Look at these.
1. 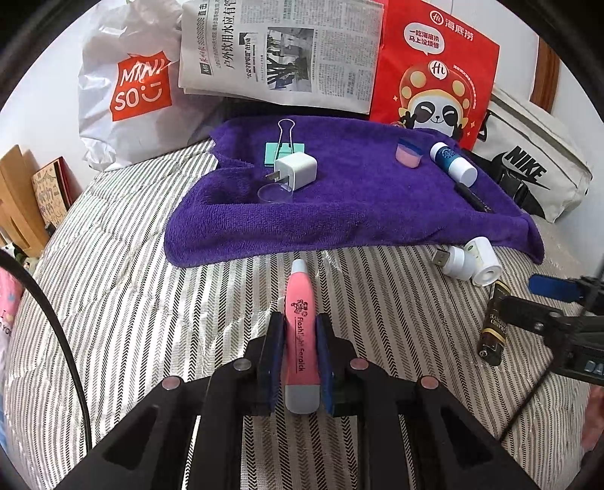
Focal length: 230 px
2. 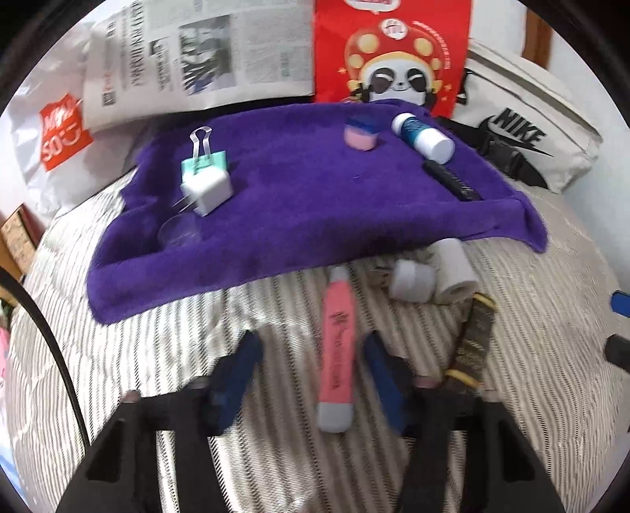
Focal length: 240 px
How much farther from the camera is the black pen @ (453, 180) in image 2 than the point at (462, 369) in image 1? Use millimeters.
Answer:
83 mm
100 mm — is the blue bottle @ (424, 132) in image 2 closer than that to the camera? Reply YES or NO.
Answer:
NO
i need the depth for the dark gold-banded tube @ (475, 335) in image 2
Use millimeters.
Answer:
113 mm
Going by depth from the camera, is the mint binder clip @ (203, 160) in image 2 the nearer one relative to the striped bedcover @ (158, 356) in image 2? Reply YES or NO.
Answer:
NO
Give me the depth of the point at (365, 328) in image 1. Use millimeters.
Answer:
127 mm
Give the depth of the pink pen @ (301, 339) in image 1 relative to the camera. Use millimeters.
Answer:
110 mm
